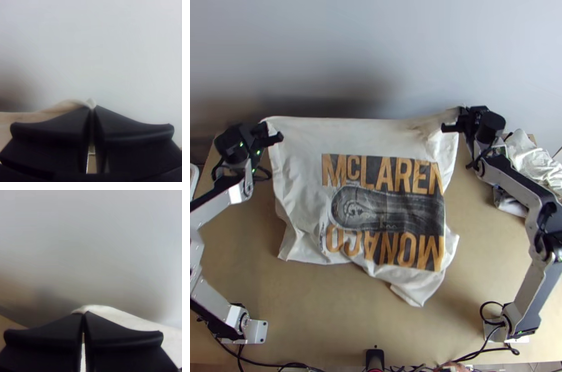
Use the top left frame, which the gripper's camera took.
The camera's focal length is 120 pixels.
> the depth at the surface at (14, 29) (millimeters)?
246 mm
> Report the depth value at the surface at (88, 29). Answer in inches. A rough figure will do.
10 in
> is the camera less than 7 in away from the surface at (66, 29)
Nope
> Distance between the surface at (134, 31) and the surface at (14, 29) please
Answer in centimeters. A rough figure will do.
33 cm
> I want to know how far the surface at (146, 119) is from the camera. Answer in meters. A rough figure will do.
0.35 m
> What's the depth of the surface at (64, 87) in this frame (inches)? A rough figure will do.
13 in
